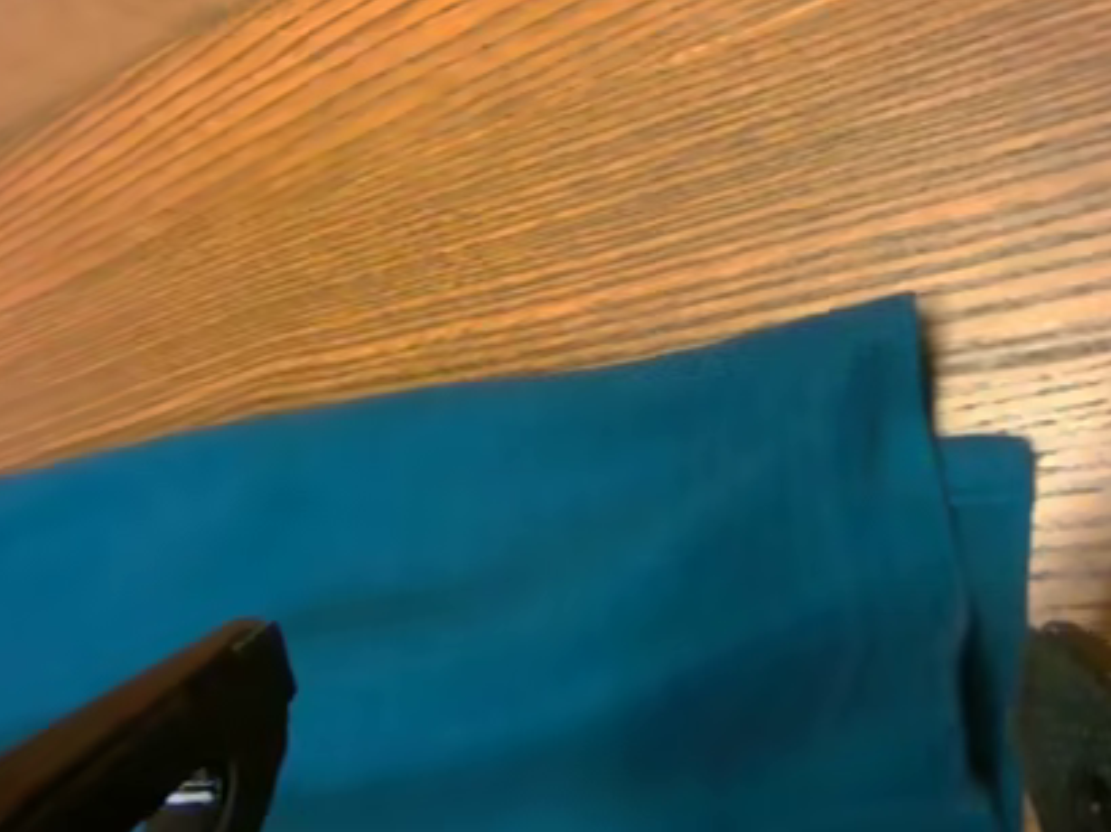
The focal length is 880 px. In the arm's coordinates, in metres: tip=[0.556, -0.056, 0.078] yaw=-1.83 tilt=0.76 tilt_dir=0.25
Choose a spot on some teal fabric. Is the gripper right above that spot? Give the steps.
Teal fabric: pixel (635, 581)
Where the gripper would land: (830, 616)
Error right in the image ≈ -0.042 m
Error up in the image ≈ 0.005 m
Image right, in the arm's axes = (cos(yaw), sin(yaw)) = (cos(-1.83), sin(-1.83)) = (-0.256, -0.967)
Image up, in the arm's axes = (-sin(yaw), cos(yaw)) = (0.967, -0.256)
Move = error right × image right + error up × image up = -0.042 × (-0.256, -0.967) + 0.005 × (0.967, -0.256) = (0.016, 0.039) m
Goal = tip + move = (0.556, -0.056) + (0.016, 0.039) = (0.572, -0.017) m
Distance to move = √(0.016² + 0.039²) = 0.042 m
Lined up (within 0.02 m)? 0.042 ≥ 0.02, so no
